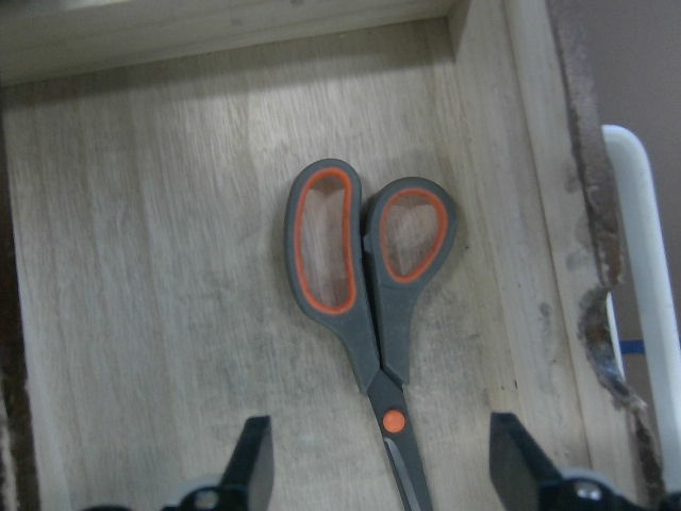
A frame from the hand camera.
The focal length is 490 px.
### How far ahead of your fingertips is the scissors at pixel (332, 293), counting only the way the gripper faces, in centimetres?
7 cm

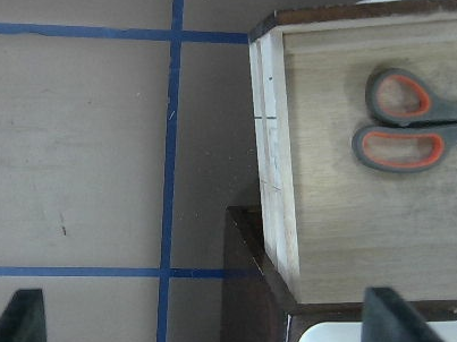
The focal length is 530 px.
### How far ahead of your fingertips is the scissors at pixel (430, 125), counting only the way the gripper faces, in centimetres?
26 cm

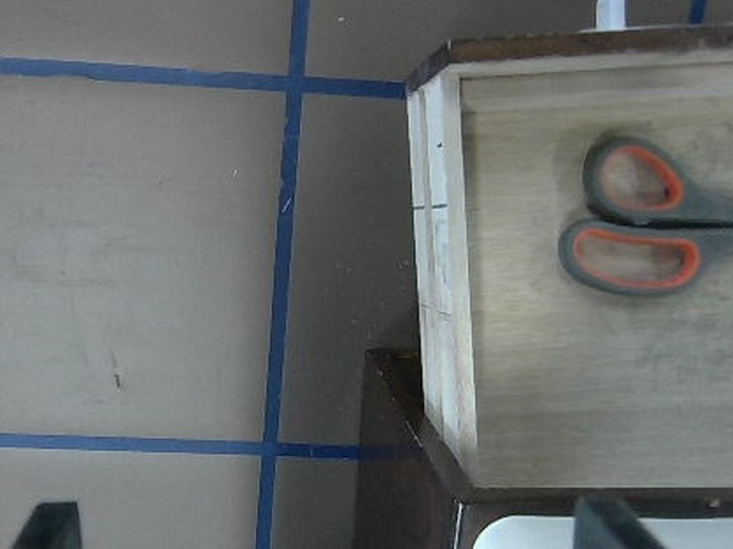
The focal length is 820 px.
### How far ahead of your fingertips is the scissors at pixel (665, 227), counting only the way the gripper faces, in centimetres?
26 cm

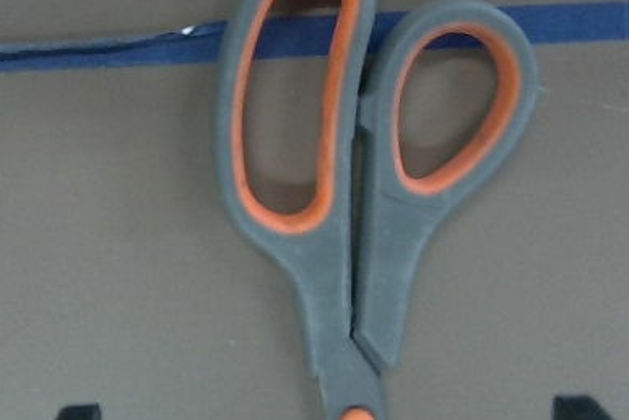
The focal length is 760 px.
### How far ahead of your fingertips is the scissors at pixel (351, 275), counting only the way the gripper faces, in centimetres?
4 cm

